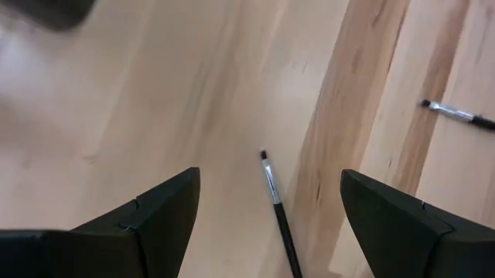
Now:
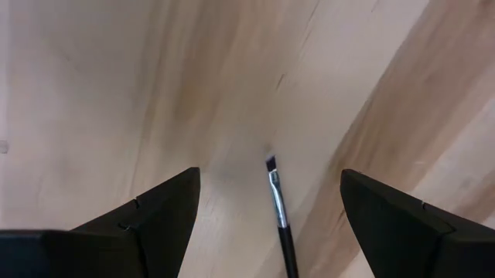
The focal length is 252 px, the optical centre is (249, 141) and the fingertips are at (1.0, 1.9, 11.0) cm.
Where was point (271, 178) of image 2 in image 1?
[265, 164]
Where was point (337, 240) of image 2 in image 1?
[319, 216]
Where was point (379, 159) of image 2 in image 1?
[330, 150]
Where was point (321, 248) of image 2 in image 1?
[309, 226]
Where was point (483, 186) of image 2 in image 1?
[403, 162]
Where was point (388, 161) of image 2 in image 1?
[336, 151]
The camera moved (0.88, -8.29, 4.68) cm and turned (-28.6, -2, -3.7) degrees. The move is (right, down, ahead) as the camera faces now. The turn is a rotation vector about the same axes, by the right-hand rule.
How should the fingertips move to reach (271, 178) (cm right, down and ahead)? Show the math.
Same point in image 1: (265, 164)
Lens distortion: small
Without the rotation = (265, 164) rotated by (28.6, 2, 3.7) degrees = (278, 33)
Disparity in y = 33 - 178 = -145 px
Pixels from centre = 33 - 141 = -108 px
Depth = (focal length * move down - pixels from centre * move ahead) / disparity = (252 * (-8.29) - (-108) * 4.68) / (-145) = (-2089.08 - (-505.44)) / (-145) = -1583.64 / (-145) = 10.9 cm
Right of the camera = (x - centre x) * depth / focal length = (271 - 249) * 10.9 / 252 = 1.0 cm
Down from the camera = (y - centre y) * depth / focal length = (178 - 141) * 10.9 / 252 = 1.6 cm
Offset = (right, down, depth) - fingertips = (1.0, 1.6, 10.9) - (1.0, 1.9, 11.0) = (0.0, -0.3, -0.1) cm
Would closing now pinch that exact spot? yes
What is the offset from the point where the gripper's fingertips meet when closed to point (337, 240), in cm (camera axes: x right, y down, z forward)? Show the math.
Same point in image 1: (319, 216)
Lens distortion: small
Without the rotation = (319, 216) rotated by (28.6, 2, 3.7) degrees = (326, 92)
Disparity in y = 92 - 240 = -148 px
Pixels from centre = 92 - 141 = -49 px
Depth = (focal length * move down - pixels from centre * move ahead) / disparity = (252 * (-8.29) - (-49) * 4.68) / (-148) = (-2089.08 - (-229.32)) / (-148) = -1859.76 / (-148) = 12.6 cm
Right of the camera = (x - centre x) * depth / focal length = (337 - 249) * 12.6 / 252 = 4.4 cm
Down from the camera = (y - centre y) * depth / focal length = (240 - 141) * 12.6 / 252 = 4.9 cm
Offset = (right, down, depth) - fingertips = (4.4, 4.9, 12.6) - (1.0, 1.9, 11.0) = (3.4, 3.0, 1.6) cm
Would closing now pinch that exact spot? no
